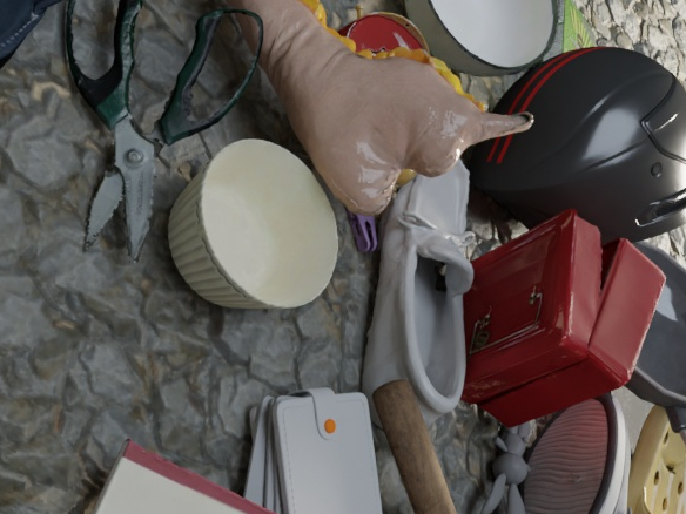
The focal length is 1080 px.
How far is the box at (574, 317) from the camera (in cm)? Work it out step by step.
Edge pixels: (564, 211), (562, 410)
Physical size across the line of sight: about 16.1 cm
Size in pixels = sqrt((564 - 562)^2 + (410 - 211)^2) = 199 px
Depth = focal length * physical size / size in pixels = 1080 * 16.1 / 199 = 87.4 cm
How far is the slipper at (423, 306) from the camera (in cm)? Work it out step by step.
Edge pixels: (456, 163), (428, 421)
Physical size across the line of sight: about 20.7 cm
Size in pixels = sqrt((456 - 428)^2 + (421 - 163)^2) = 260 px
Depth = focal length * physical size / size in pixels = 1080 * 20.7 / 260 = 86.0 cm
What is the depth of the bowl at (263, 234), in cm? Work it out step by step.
Edge pixels: (167, 226), (337, 226)
Physical size across the line of sight: about 11.5 cm
Size in pixels = 337 - 167 = 170 px
Depth = focal length * physical size / size in pixels = 1080 * 11.5 / 170 = 73.1 cm
